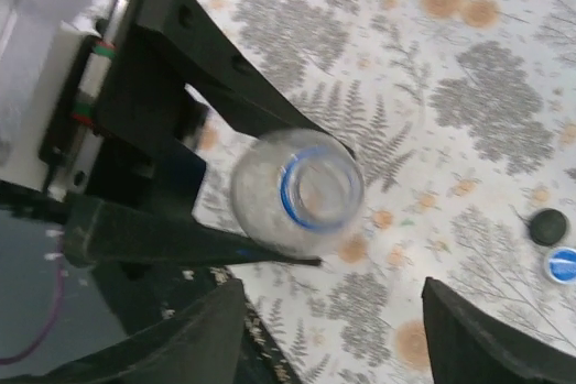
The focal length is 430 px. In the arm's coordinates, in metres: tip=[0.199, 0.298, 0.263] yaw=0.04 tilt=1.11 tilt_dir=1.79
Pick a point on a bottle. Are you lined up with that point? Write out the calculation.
Bottle: at (297, 185)
Going straight down, the gripper lands at: (433, 309)
Gap right in the picture ≈ -0.011 m
Gap up in the picture ≈ 0.035 m
Picture right, in the arm's axes = (cos(yaw), sin(yaw)) = (cos(0.04), sin(0.04)) = (0.999, 0.040)
Picture up, in the arm's axes = (-sin(yaw), cos(yaw)) = (-0.040, 0.999)
Move = gap right × picture right + gap up × picture up = -0.011 × (0.999, 0.040) + 0.035 × (-0.040, 0.999) = (-0.012, 0.035) m
New position = tip + move = (0.199, 0.298) + (-0.012, 0.035) = (0.187, 0.333) m
Distance to move = √((-0.012)² + 0.035²) = 0.037 m
Lined up (within 0.02 m)? 0.037 ≥ 0.02, so no
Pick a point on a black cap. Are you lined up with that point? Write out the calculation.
Black cap: at (547, 226)
Going straight down, the gripper lands at: (433, 309)
Gap right in the picture ≈ 0.095 m
Gap up in the picture ≈ 0.063 m
Picture right, in the arm's axes = (cos(yaw), sin(yaw)) = (cos(0.04), sin(0.04)) = (0.999, 0.040)
Picture up, in the arm's axes = (-sin(yaw), cos(yaw)) = (-0.040, 0.999)
Move = gap right × picture right + gap up × picture up = 0.095 × (0.999, 0.040) + 0.063 × (-0.040, 0.999) = (0.092, 0.067) m
New position = tip + move = (0.199, 0.298) + (0.092, 0.067) = (0.291, 0.365) m
Distance to move = √(0.092² + 0.067²) = 0.114 m
Lined up (within 0.02 m)? 0.114 ≥ 0.02, so no
